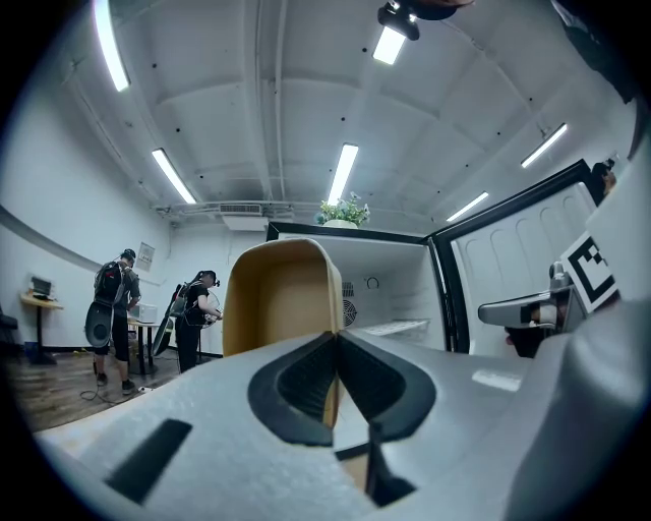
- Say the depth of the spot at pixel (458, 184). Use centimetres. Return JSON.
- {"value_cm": 299.1}
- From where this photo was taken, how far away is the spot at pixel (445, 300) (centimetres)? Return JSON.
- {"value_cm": 30.8}
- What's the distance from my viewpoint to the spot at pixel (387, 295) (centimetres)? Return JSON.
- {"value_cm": 51.2}
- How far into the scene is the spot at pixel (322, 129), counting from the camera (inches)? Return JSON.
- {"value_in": 78.3}
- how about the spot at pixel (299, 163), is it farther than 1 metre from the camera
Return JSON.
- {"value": true}
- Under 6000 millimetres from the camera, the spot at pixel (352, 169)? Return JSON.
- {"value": true}
